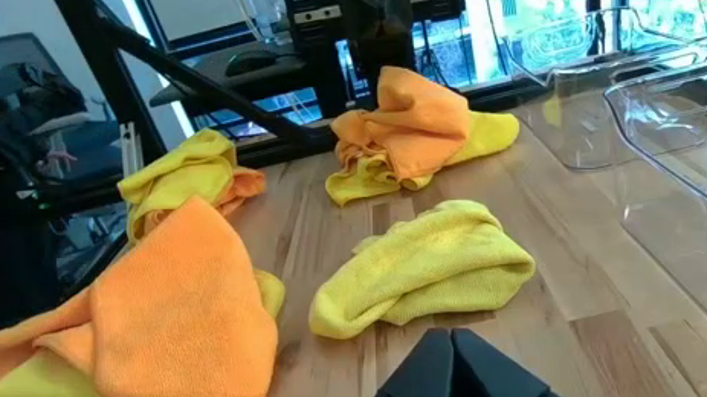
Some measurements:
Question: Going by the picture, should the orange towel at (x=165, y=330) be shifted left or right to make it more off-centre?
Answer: left

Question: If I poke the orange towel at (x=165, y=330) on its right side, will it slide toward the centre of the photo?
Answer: no

